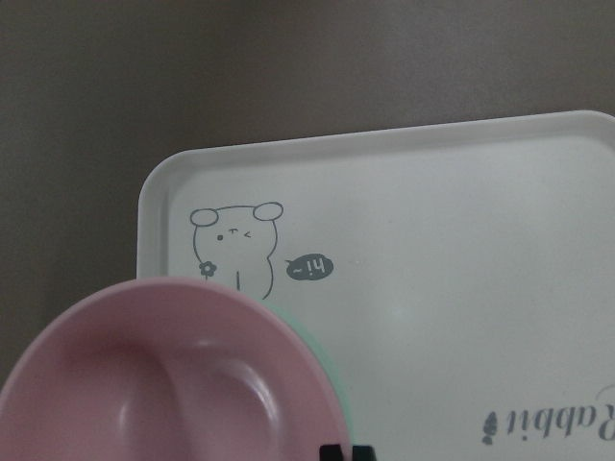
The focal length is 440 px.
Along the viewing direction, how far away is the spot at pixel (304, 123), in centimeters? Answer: 29.5 centimeters.
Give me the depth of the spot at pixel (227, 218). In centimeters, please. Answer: 28.3 centimeters.
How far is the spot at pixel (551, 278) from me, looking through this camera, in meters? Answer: 0.253 meters.
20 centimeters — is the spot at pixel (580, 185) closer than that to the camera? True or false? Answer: False.
